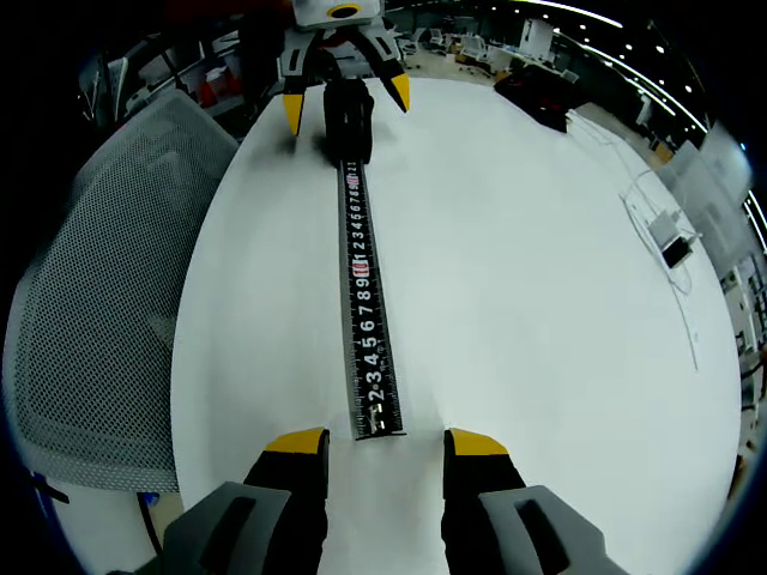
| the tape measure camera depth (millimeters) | 123 |
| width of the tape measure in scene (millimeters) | 25 |
